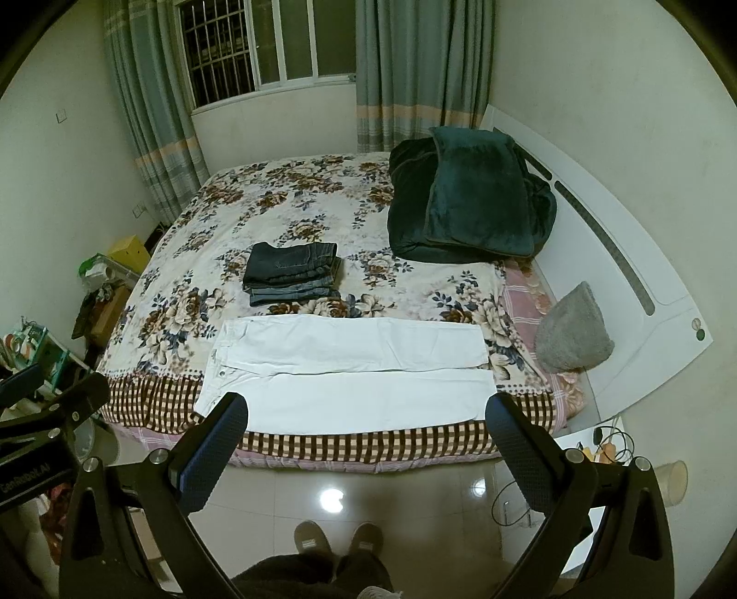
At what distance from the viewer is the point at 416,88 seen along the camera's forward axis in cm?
140.1

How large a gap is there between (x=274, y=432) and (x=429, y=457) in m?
0.40

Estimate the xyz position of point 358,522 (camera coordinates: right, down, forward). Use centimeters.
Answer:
(-3.0, 80.1, 84.6)

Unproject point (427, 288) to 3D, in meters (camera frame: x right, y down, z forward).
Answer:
(0.208, -0.073, 0.947)

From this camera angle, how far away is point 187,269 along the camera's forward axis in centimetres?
103.7

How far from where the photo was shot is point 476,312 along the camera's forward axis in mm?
883

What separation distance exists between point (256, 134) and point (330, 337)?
1.80m

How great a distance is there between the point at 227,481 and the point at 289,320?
2.529ft

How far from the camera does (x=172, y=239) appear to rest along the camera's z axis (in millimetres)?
1202

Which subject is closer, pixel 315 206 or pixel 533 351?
pixel 533 351

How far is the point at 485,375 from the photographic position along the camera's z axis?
73.6 cm

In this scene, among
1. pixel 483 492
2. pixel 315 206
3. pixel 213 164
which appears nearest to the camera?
pixel 483 492

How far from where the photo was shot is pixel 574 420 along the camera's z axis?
699 mm

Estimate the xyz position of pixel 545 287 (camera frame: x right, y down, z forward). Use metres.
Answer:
(0.716, -0.091, 0.968)

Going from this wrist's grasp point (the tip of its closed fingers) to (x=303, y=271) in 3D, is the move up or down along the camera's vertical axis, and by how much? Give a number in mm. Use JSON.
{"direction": "up", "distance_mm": 156}

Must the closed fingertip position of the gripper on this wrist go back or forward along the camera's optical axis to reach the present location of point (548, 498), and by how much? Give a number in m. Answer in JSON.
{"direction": "back", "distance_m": 0.069}

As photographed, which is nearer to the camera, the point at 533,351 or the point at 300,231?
the point at 533,351

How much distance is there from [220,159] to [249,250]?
141.2cm

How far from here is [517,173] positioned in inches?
35.31

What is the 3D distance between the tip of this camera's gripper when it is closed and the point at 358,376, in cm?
63.8

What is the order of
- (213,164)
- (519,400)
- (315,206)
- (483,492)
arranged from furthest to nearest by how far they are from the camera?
(213,164)
(315,206)
(483,492)
(519,400)

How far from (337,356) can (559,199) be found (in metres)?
1.04

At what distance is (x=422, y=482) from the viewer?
3.078 feet

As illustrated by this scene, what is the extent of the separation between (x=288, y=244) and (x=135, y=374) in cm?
79.2

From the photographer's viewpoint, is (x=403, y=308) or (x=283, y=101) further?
(x=283, y=101)

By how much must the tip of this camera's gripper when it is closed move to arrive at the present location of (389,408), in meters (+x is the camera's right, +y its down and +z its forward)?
(0.058, 0.215, 0.565)

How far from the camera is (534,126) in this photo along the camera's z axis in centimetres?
97.0
